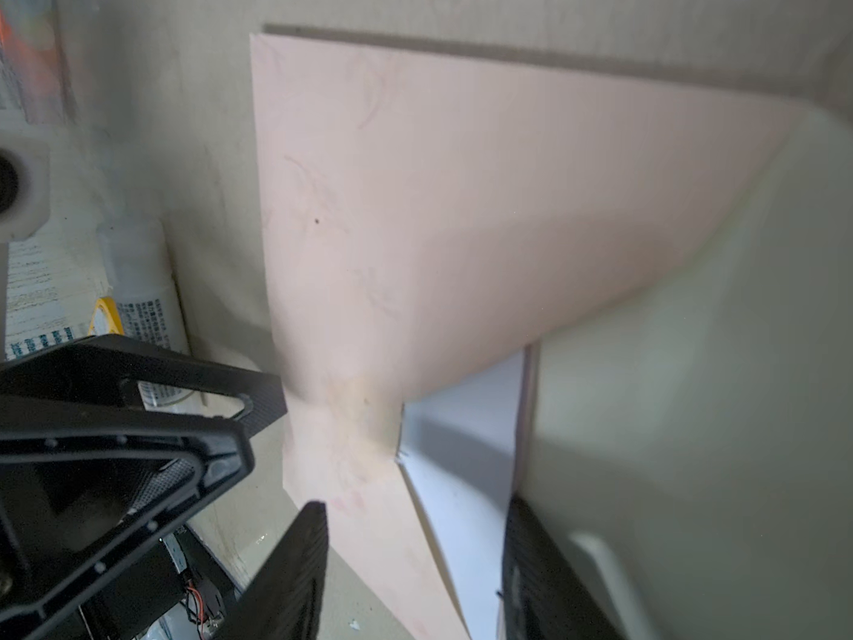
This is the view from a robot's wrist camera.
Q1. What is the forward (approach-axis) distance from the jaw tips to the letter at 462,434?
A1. 10 mm more.

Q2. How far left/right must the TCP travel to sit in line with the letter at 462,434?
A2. Looks like 12 mm right.

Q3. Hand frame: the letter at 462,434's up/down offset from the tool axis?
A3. A correction of 18 mm up.

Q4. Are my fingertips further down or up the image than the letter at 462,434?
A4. In the image, the fingertips appear further down.

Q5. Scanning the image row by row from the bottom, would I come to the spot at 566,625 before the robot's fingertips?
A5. Yes.

